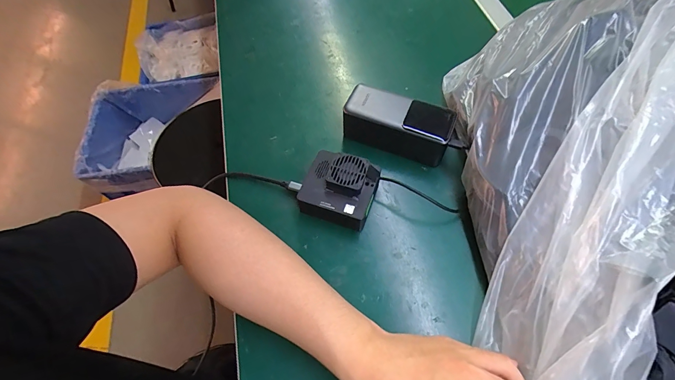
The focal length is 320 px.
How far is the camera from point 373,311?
12.74 inches

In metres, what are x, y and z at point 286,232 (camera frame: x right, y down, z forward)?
(-0.058, 0.048, 0.369)

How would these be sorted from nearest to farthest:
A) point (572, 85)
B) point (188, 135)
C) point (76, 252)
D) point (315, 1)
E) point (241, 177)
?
point (76, 252)
point (572, 85)
point (241, 177)
point (315, 1)
point (188, 135)

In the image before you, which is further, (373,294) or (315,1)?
(315,1)

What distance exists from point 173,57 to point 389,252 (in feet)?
4.682

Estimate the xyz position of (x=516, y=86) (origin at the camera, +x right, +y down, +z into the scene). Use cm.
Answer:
(19.1, -11.1, 34.6)

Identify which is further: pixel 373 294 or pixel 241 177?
pixel 241 177

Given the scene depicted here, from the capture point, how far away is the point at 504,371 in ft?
0.859

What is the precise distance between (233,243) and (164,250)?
0.063 metres

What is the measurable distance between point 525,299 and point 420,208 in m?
0.141

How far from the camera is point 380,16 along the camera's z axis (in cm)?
55.7

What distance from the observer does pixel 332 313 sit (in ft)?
0.889

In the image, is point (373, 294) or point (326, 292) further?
point (373, 294)

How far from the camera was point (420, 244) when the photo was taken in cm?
35.9

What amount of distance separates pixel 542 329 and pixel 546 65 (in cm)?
26.0

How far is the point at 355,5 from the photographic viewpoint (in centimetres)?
57.8

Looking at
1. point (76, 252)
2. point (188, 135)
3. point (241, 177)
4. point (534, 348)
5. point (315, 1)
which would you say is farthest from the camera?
point (188, 135)

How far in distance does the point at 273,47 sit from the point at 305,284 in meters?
0.411

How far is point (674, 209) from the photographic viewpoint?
0.247 metres

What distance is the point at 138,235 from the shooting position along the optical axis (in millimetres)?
282

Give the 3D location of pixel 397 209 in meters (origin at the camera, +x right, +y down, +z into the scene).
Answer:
(0.071, 0.023, 0.382)

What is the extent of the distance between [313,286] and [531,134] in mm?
259

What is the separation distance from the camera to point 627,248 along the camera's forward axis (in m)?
0.250
